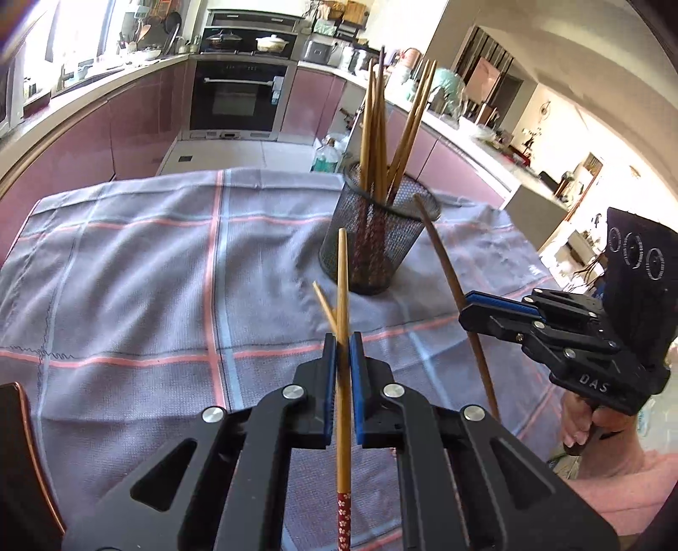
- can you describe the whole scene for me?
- a table with a cloth over it stands in a kitchen, with a dark mesh cup of chopsticks on top. one gripper reaches in from the bottom, and a hand holds another black gripper on the right. behind the table there are pinkish-purple cabinets, an oven and cluttered counters.
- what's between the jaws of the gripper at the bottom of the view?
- a light wooden chopstick is between the jaws.
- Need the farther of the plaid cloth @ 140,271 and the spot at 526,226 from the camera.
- The spot at 526,226.
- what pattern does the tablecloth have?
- a plaid of pink and light blue stripes
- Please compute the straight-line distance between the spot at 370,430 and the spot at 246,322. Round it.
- About 14cm.
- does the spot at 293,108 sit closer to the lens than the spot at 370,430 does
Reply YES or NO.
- NO.
